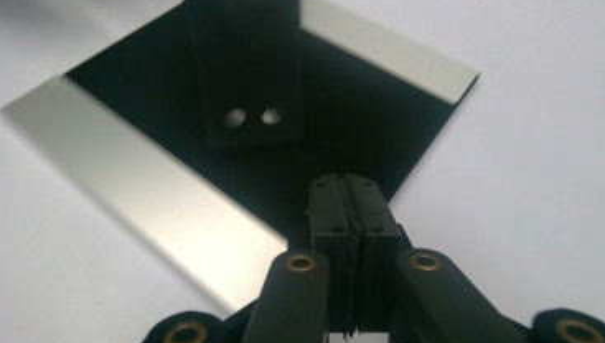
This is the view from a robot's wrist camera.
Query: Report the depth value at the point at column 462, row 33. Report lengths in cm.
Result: 20.2
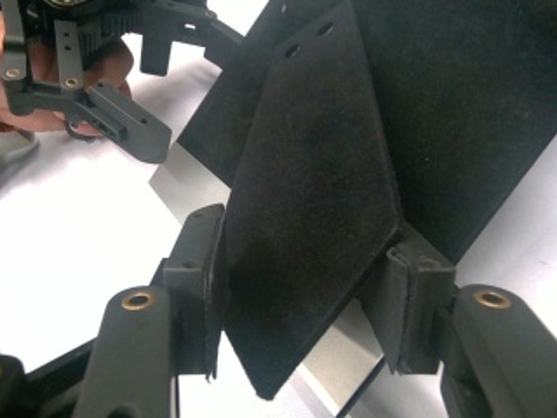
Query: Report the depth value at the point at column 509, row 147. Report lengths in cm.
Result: 8.6
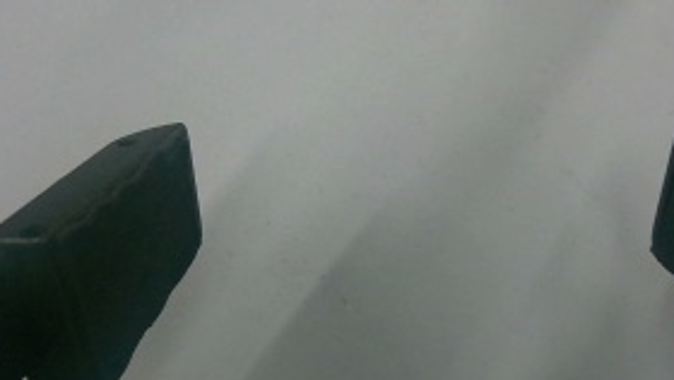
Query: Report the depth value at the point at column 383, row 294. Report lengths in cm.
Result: 11.7
